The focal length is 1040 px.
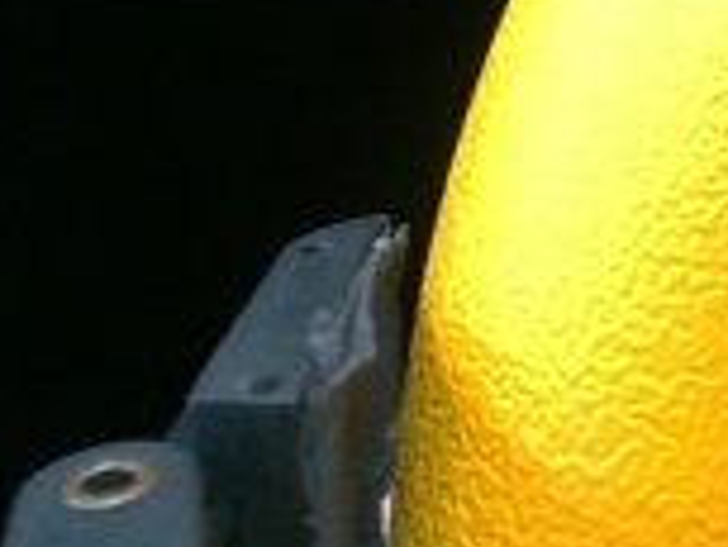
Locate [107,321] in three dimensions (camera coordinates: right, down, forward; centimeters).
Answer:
(-25.3, 4.7, 110.7)

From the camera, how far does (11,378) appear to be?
1101 mm

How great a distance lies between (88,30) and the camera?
3.316ft

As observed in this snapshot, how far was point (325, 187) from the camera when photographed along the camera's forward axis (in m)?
1.115

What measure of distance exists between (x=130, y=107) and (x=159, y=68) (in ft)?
0.151

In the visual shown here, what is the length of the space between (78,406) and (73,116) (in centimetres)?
30.0

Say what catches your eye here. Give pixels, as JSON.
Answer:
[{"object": "ring", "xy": [678, 259]}]

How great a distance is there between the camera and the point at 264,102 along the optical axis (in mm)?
1072

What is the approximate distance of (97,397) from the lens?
1129mm

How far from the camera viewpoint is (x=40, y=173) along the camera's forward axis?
3.428 feet

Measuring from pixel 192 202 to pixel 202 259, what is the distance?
2.43 inches

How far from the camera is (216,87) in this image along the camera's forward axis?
1.057 metres

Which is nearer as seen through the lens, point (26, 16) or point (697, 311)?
point (697, 311)

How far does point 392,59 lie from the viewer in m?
1.087

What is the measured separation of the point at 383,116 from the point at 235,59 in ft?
0.529

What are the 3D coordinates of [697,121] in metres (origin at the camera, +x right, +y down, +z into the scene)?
(0.024, -0.011, 0.073)
